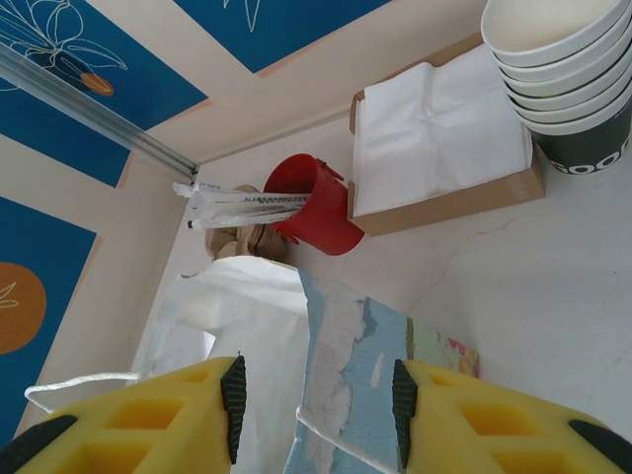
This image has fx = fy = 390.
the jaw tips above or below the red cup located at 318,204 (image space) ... below
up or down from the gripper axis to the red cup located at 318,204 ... down
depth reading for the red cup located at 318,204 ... 0.454 m
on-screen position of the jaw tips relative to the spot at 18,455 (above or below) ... above
